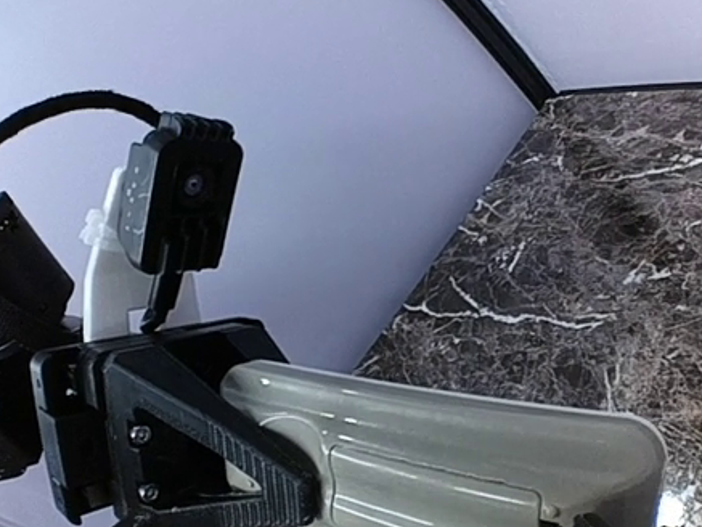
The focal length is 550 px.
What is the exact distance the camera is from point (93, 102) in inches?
6.60

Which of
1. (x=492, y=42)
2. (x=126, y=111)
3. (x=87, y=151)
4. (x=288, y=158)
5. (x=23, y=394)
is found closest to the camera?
(x=126, y=111)

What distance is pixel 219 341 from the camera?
0.195 m

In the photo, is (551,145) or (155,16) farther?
(551,145)

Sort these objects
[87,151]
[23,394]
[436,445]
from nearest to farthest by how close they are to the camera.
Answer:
[436,445] < [23,394] < [87,151]

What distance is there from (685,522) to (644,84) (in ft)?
1.670

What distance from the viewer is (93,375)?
0.164 metres

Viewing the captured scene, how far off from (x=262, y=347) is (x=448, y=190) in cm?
55.1

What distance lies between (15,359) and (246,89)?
0.436 m

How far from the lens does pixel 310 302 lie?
0.663 meters

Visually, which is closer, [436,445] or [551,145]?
[436,445]

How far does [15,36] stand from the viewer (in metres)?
0.488

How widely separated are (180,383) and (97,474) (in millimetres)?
55

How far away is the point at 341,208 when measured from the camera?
2.165 ft

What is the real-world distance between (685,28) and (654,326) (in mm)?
322

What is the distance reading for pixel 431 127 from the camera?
27.18 inches

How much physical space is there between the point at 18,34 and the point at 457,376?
0.586m

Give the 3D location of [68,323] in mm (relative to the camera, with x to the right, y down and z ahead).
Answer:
(-132, 28, 234)

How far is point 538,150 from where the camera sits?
2.112ft

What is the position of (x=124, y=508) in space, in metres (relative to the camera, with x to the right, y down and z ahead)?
(-0.079, 0.085, 0.167)

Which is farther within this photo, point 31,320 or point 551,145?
point 551,145

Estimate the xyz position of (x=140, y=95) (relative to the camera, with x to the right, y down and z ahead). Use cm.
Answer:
(-23.0, -18.3, 55.4)

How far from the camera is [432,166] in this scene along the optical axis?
0.697 m
